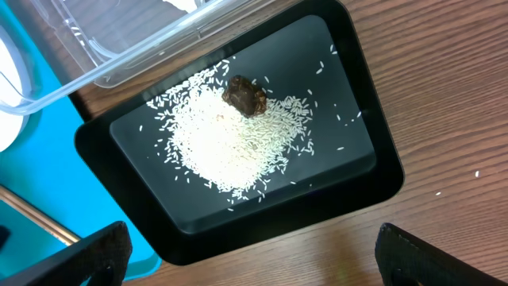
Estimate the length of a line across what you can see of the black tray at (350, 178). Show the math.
True size ≈ 19.5 cm
Edge pixels: (204, 56), (266, 237)
Size in pixels = √((266 − 204)² + (237 − 56)²) = 191 px
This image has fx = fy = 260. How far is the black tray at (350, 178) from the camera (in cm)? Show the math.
Distance = focal length × true size / size in pixels = 260 × 19.5 / 191 = 26.5 cm
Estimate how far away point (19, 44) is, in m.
0.24
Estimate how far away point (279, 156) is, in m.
0.27
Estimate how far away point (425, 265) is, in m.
0.07
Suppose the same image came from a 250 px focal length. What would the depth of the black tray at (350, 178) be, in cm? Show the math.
Distance = focal length × true size / size in pixels = 250 × 19.5 / 191 = 25.5 cm
